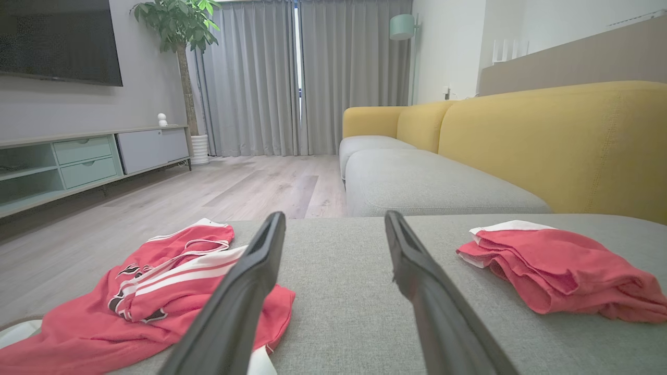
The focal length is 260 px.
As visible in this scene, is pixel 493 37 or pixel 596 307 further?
pixel 493 37

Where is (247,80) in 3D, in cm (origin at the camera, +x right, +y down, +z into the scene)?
(-122.8, -169.7, 361.3)

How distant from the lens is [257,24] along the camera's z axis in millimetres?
3414

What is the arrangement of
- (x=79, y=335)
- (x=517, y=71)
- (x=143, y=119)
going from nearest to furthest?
1. (x=79, y=335)
2. (x=517, y=71)
3. (x=143, y=119)

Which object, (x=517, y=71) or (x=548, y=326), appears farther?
(x=517, y=71)

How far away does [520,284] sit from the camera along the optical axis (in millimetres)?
268

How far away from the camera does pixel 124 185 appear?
2.257 meters

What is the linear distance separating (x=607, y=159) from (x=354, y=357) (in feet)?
2.774

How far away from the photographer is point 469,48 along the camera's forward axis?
1.887 meters

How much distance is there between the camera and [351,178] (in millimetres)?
1230

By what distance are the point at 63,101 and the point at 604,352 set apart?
289.3 cm

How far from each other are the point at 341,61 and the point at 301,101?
77.5 cm

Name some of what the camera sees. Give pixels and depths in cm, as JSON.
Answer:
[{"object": "TV cabinet", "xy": [78, 161], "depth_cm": 159.2}, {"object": "crumpled jersey", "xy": [151, 291], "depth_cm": 24.5}]

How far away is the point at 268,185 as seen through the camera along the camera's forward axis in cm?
223.4

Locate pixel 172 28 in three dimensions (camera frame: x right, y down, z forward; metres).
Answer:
(-1.712, -1.818, 2.617)

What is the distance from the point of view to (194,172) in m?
2.816

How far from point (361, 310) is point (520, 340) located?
15.2 centimetres

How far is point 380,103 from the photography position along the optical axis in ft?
12.100
